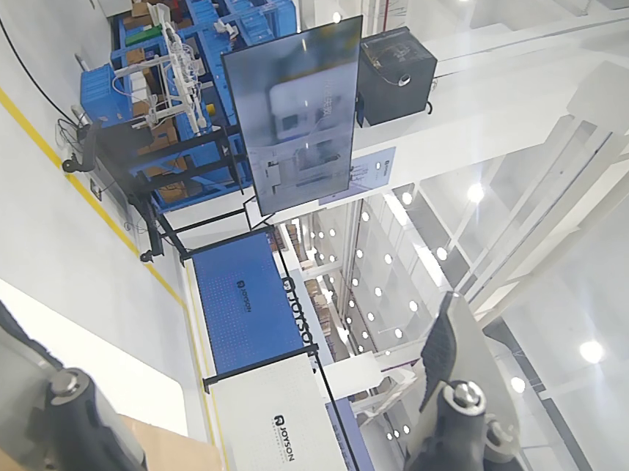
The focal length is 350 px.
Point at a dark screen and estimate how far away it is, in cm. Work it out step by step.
Pixel: (303, 117)
Endpoints: (241, 134), (355, 105)
Size in the image = √((355 - 241)² + (134 - 105)²) = 118 px
Real size ≈ 80.2 cm
Distance from the camera = focal length · real size / size in the image = 350 · 80.2 / 118 = 237.9 cm
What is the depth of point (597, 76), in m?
3.397
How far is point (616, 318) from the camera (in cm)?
436.6
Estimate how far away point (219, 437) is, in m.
3.168
